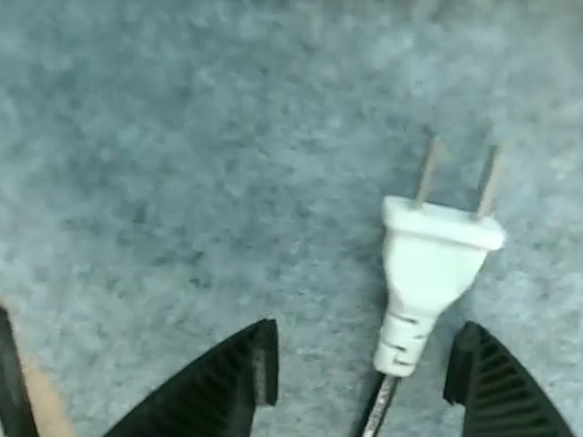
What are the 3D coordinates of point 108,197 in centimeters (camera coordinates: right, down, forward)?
(-4.0, -0.4, 11.9)

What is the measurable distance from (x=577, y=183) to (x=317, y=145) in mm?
54

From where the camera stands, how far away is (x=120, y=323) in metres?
0.129

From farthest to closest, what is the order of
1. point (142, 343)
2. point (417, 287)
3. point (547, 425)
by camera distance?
1. point (142, 343)
2. point (417, 287)
3. point (547, 425)

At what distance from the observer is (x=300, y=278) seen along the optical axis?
0.120 metres

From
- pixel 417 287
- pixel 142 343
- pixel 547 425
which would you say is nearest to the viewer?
pixel 547 425

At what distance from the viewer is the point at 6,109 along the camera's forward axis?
11.6 cm

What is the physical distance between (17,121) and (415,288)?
0.297ft

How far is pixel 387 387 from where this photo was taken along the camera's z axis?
12.6cm

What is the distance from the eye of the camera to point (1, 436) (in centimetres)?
14.1

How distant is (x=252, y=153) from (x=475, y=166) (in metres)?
0.046

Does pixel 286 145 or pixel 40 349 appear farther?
pixel 40 349

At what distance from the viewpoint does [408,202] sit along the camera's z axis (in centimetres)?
11.0

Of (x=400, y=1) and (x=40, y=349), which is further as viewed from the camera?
(x=40, y=349)

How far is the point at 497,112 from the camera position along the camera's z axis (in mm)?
104

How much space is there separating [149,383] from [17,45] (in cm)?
8.2

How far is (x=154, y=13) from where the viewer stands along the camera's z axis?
0.106m

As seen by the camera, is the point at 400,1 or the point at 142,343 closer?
the point at 400,1

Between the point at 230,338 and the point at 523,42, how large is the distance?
0.272 ft

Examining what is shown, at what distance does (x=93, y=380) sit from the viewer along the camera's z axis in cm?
13.6

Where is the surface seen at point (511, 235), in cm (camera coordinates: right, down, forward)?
(4.7, 0.4, 11.1)

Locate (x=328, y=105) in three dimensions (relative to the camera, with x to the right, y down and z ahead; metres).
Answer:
(0.008, -0.023, 0.108)
